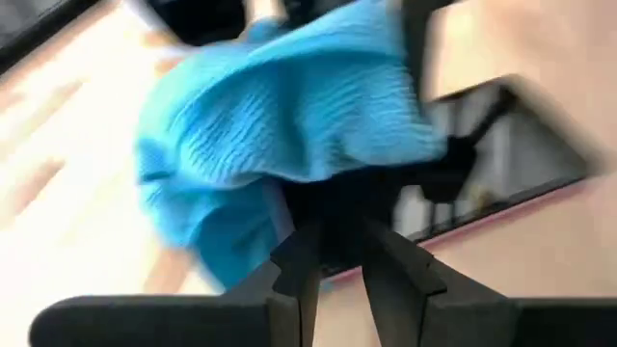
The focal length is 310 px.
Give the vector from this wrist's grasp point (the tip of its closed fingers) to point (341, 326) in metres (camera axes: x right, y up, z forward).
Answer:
(0.003, -0.048, 0.029)

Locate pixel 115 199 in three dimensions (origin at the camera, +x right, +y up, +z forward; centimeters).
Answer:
(-13.5, -1.6, 21.3)

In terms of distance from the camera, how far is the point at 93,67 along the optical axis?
351 mm

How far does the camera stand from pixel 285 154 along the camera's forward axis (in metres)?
0.088

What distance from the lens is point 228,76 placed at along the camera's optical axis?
0.274 ft

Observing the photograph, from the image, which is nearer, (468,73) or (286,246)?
(286,246)

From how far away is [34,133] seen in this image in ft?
0.934

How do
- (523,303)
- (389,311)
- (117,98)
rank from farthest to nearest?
(117,98) > (389,311) > (523,303)

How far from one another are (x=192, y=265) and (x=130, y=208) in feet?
0.233

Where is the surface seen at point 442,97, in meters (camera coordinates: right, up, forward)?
(0.093, 0.056, 0.221)

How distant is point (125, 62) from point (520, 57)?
15.15 inches

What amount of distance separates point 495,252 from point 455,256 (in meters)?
0.018

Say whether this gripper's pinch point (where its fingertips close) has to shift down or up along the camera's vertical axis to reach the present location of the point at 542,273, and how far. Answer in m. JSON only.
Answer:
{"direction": "down", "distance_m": 0.024}

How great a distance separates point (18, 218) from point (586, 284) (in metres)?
0.336

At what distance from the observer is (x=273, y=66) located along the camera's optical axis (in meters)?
0.086

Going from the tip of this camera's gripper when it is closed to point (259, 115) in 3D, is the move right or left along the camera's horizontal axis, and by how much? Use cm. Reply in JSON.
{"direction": "left", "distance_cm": 2.4}

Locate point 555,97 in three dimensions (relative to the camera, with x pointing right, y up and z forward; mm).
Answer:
(161, 52, 203)

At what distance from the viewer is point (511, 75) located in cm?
22.3

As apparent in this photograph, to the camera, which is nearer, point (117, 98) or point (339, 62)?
point (339, 62)

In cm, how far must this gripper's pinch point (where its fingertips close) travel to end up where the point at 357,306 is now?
5.3

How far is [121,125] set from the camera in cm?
26.8

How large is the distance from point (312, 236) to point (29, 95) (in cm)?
40.7

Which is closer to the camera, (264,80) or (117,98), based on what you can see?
(264,80)

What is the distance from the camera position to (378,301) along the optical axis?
0.268 feet

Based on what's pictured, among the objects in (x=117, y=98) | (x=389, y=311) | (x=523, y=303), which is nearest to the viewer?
(x=523, y=303)

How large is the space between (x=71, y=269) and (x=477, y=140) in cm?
25.6

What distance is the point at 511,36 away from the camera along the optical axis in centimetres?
25.3
